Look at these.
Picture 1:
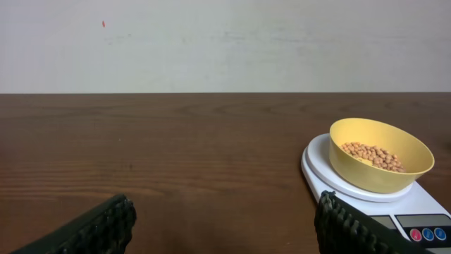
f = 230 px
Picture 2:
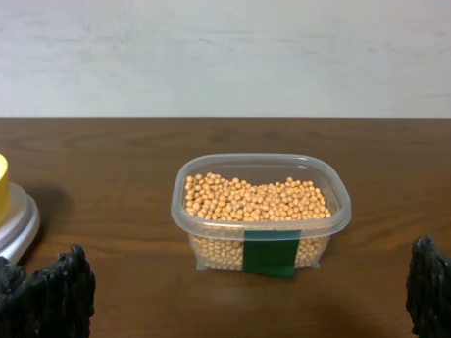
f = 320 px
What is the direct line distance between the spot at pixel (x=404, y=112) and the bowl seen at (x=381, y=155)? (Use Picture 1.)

0.343 metres

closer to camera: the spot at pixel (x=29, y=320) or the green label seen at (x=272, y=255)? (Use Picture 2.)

the spot at pixel (x=29, y=320)

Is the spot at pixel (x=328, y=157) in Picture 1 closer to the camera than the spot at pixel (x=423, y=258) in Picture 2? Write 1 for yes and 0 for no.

0

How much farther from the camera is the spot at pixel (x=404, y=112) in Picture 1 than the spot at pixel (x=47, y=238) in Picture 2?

0.226 metres

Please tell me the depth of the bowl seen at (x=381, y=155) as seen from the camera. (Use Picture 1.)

0.323 metres

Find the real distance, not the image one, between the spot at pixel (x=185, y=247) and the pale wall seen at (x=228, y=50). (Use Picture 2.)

0.372 metres

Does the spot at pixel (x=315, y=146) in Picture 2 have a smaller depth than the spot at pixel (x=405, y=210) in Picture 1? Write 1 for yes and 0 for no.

0

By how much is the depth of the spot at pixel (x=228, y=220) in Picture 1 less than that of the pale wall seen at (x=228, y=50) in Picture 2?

0.278 metres

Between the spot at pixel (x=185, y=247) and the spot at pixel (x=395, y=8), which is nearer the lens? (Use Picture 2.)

the spot at pixel (x=185, y=247)

